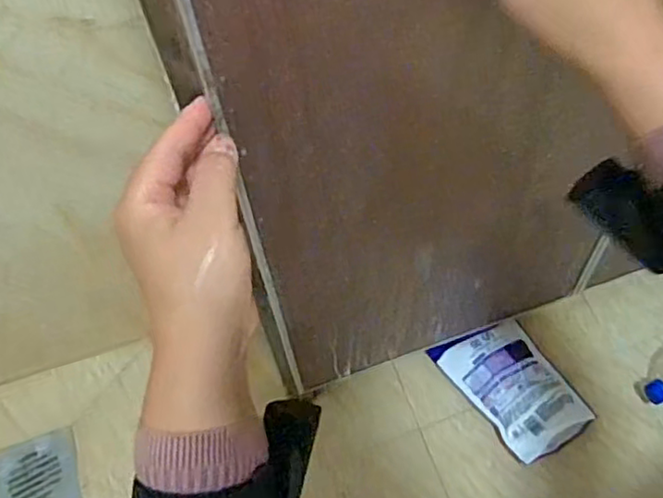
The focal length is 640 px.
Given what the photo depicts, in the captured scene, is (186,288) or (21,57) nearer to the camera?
(186,288)

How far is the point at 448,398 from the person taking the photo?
82.3 centimetres

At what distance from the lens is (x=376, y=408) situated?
82.6 cm

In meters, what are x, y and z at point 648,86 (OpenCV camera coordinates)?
(0.149, -0.076, 0.287)

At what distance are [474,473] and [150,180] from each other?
0.589m

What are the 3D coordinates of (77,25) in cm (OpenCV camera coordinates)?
(-19.3, -17.1, 53.0)

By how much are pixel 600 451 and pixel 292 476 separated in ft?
1.792

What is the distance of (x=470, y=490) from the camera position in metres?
0.764

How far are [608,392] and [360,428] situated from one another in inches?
13.10

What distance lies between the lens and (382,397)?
2.733 feet

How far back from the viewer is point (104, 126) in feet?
2.020

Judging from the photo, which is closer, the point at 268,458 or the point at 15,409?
the point at 268,458

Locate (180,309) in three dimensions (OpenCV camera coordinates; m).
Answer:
(-0.074, 0.031, 0.334)

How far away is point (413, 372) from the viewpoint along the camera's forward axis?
847 mm

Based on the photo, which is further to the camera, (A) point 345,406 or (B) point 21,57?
(A) point 345,406

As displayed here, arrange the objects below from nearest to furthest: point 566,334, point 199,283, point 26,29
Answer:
1. point 199,283
2. point 26,29
3. point 566,334

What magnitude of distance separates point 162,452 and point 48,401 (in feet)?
2.002

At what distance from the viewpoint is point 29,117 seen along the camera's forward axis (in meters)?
0.592

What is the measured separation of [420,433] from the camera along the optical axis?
0.807 meters

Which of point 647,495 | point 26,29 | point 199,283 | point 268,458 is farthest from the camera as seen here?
point 647,495

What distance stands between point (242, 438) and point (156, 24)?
224 millimetres

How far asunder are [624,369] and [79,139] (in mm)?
705

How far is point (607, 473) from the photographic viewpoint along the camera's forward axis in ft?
2.480
